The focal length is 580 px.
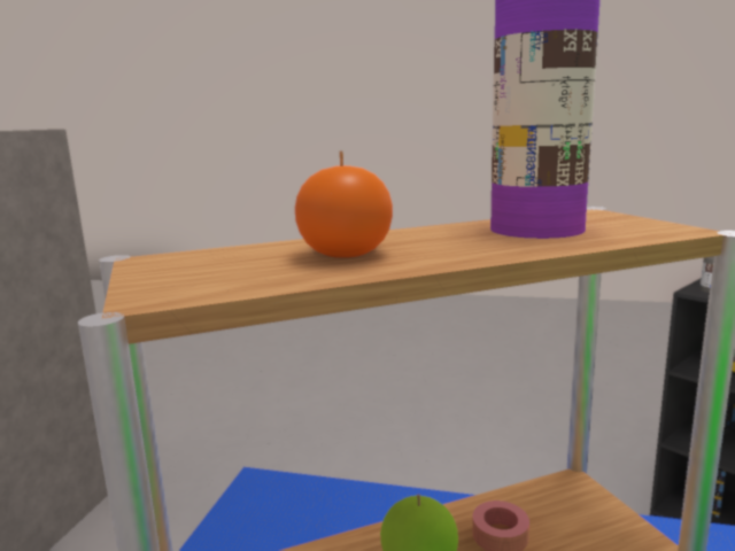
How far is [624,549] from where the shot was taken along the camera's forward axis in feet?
1.735

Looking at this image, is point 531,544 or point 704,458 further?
point 531,544

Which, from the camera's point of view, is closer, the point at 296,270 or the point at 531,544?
the point at 296,270

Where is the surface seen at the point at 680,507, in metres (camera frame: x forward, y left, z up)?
(1.813, -0.978, -0.727)

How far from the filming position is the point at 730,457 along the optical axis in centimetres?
166.0

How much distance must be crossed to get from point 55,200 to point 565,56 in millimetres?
2064

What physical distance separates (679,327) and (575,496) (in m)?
1.274

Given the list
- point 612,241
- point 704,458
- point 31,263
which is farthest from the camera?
point 31,263

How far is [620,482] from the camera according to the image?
7.692 feet

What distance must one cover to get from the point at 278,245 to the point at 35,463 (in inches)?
78.67

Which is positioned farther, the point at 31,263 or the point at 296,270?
the point at 31,263

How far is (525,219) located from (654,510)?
1.740 m

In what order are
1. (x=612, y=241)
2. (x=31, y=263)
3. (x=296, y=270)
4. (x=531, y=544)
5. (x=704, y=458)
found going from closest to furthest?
(x=296, y=270)
(x=612, y=241)
(x=704, y=458)
(x=531, y=544)
(x=31, y=263)

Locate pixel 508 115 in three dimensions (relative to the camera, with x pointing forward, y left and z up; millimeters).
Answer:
(440, -107, 122)

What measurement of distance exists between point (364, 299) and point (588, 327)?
1.134 ft

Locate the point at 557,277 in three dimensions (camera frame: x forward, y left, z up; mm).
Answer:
(392, -129, -1)

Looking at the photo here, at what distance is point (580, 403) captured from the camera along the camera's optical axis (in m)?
0.624

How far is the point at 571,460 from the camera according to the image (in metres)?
0.646

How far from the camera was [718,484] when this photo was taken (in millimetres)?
1742

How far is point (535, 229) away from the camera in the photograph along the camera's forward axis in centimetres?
44.8

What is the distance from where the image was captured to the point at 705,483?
48.7 cm

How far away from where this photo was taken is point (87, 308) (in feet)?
7.310

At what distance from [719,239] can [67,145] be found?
86.18 inches
